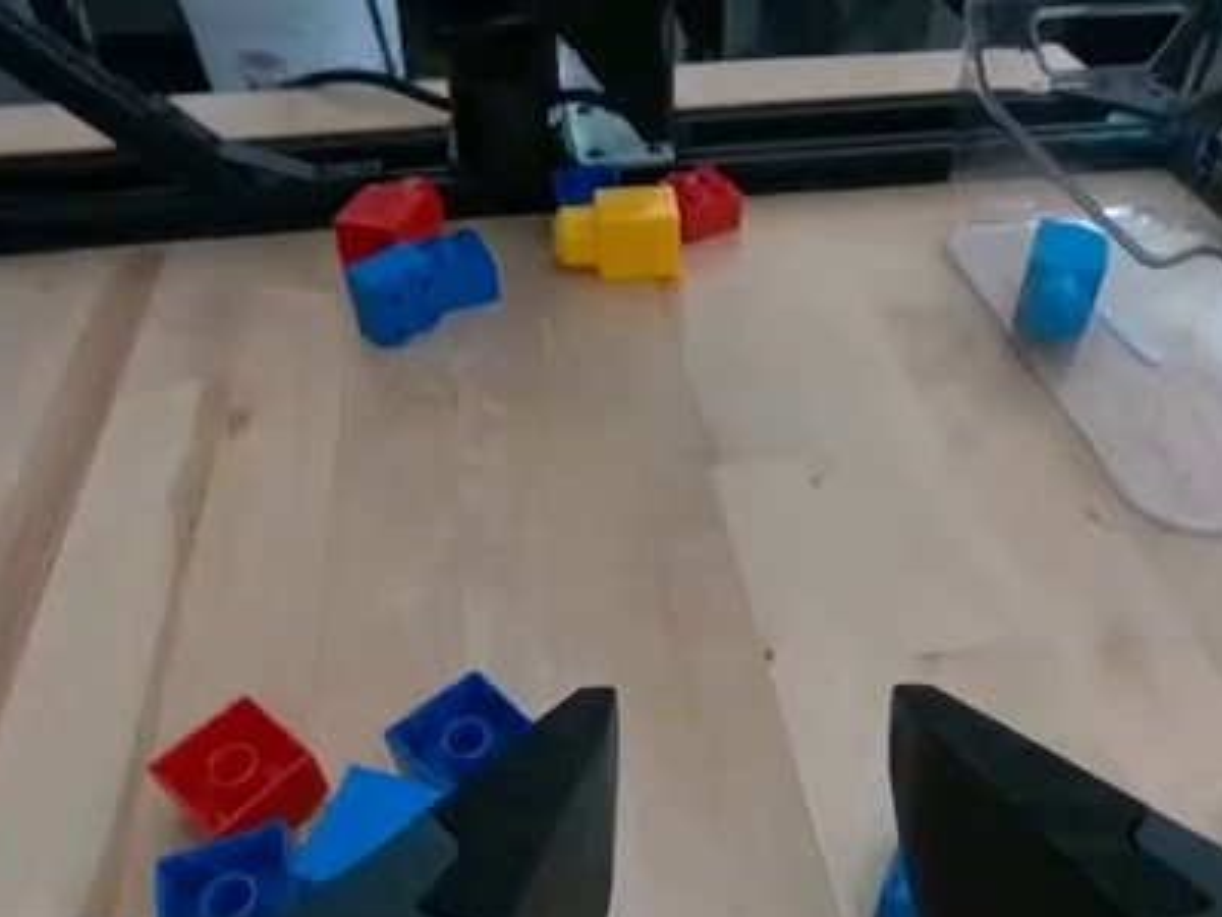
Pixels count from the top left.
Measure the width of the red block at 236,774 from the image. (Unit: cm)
Approx. 3.2 cm
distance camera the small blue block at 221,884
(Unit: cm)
Approx. 23.8 cm
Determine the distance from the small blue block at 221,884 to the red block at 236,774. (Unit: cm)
Approx. 3.7 cm
